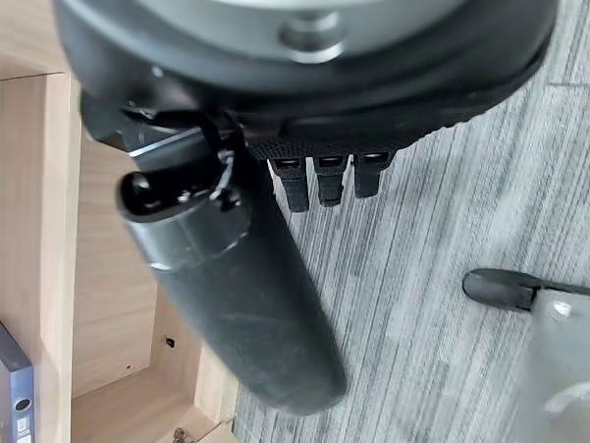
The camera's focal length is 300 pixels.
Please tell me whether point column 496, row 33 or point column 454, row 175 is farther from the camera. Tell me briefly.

Point column 454, row 175 is more distant.

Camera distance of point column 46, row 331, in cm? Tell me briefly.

46.1 cm or so.

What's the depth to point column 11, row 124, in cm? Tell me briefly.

The camera is 48.5 cm from point column 11, row 124.

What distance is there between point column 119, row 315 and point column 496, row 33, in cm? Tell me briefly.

They're about 97.6 cm apart.

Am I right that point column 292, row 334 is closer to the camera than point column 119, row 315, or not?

Yes

